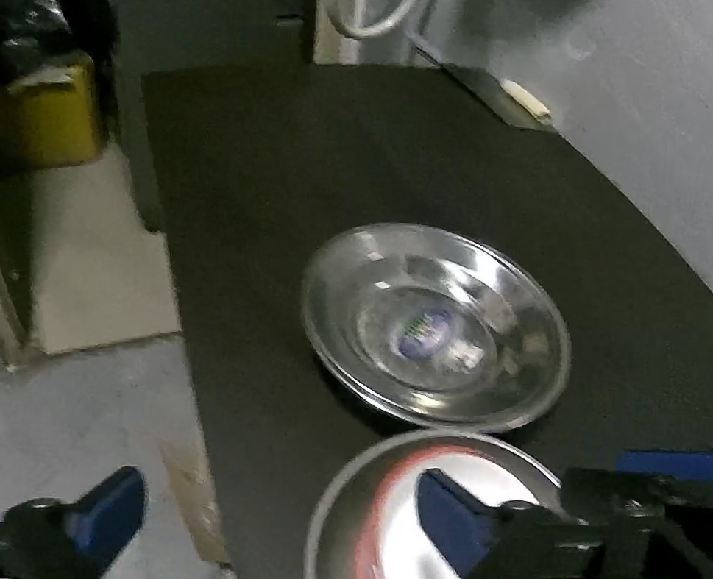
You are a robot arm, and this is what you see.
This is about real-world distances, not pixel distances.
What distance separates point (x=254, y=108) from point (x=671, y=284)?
451 mm

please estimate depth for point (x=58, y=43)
1420 mm

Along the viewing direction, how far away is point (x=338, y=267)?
343 mm

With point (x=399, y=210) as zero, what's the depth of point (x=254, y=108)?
105 mm

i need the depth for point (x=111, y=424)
1061 mm

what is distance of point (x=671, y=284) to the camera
458 mm

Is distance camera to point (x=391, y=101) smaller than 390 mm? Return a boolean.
false

